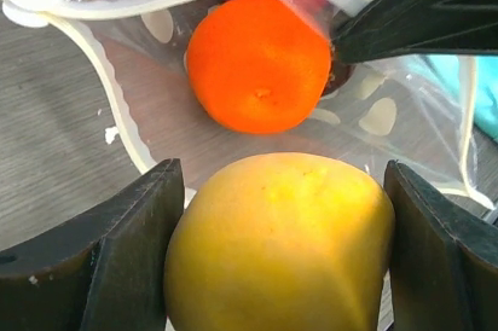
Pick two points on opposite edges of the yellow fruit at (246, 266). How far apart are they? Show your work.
True size ≈ 5.2 cm
Edges: (167, 252), (381, 290)
Size in pixels = √((381 − 167)² + (290 − 252)²) = 217 px
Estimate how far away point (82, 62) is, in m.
0.245
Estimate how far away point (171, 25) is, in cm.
28.3
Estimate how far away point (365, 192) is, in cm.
11.8
